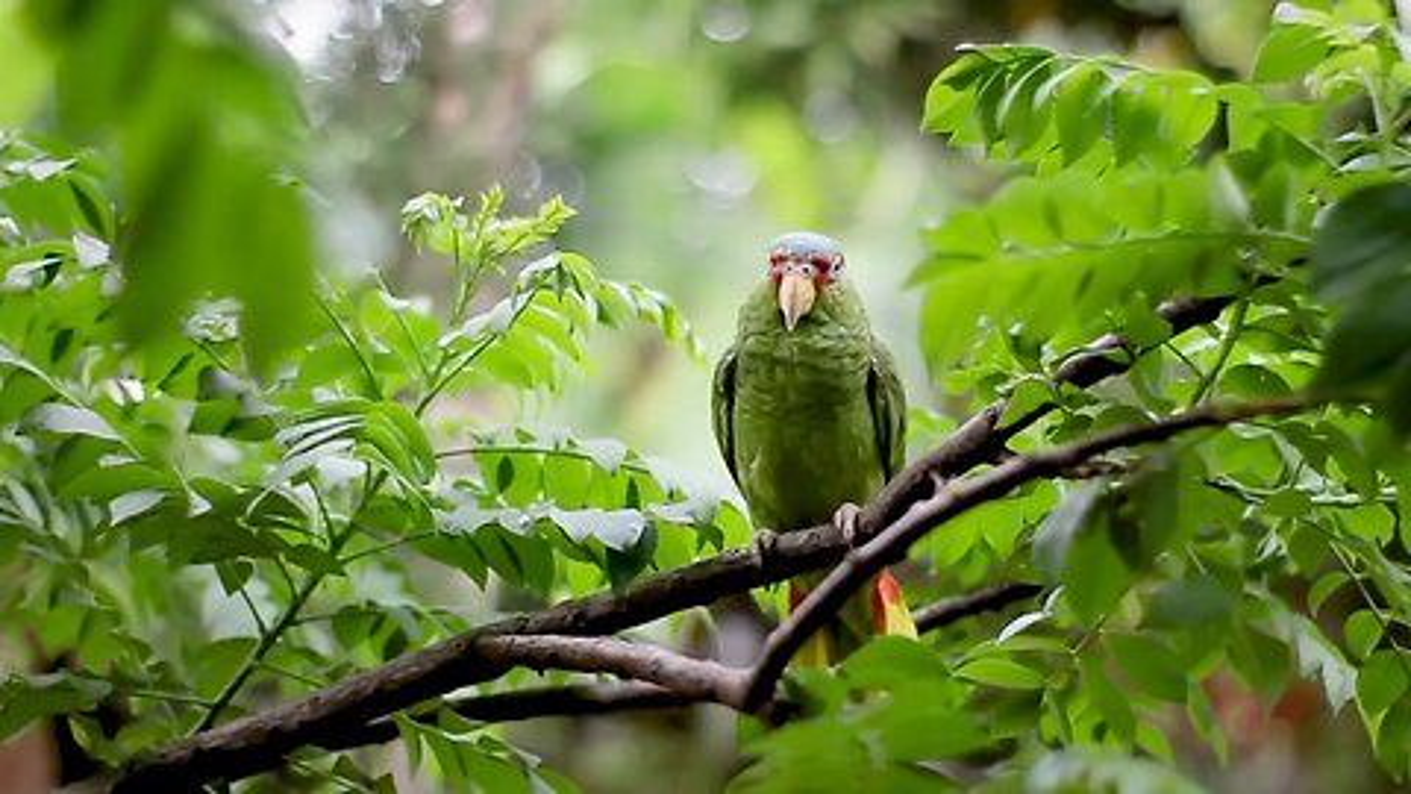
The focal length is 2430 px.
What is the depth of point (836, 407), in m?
1.44
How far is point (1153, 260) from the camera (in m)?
0.92
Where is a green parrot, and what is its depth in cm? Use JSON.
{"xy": [812, 421], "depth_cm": 143.6}
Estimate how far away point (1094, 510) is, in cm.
92.5
